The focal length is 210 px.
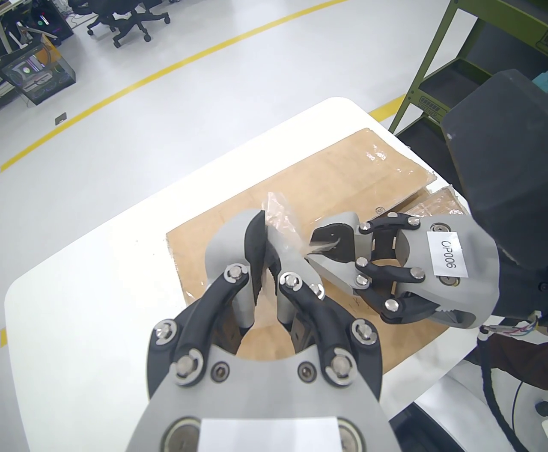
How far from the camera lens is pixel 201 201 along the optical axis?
459 mm

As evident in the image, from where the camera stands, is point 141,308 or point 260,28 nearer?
point 141,308

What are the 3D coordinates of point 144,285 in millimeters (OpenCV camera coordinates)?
(-245, 117, 401)

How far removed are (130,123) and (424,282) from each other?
1914mm

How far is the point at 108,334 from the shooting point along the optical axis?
373 mm

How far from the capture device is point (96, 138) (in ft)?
4.71

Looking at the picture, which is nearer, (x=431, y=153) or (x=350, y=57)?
(x=431, y=153)

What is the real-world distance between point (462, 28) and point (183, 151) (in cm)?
269.2

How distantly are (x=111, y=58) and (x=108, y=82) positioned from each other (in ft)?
1.39

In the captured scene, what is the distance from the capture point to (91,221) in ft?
3.86

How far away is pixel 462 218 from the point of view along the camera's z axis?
5.55 inches

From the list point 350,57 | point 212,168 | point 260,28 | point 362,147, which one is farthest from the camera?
point 260,28

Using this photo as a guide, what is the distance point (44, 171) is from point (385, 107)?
2.46m

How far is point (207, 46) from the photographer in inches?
68.81

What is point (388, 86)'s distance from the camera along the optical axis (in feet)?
4.53

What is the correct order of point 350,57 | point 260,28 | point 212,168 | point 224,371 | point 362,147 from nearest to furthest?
1. point 224,371
2. point 362,147
3. point 212,168
4. point 350,57
5. point 260,28

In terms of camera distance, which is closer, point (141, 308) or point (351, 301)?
point (351, 301)

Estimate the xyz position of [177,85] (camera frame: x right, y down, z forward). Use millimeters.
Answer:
(-708, -1135, 1575)

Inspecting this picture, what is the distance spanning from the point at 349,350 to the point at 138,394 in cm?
44.3

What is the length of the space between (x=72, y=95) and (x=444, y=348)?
111.14 inches

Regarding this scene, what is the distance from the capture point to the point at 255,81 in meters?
1.51

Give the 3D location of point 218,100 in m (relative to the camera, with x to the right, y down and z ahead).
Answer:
(-0.350, -0.927, 1.465)

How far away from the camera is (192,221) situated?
0.865 feet
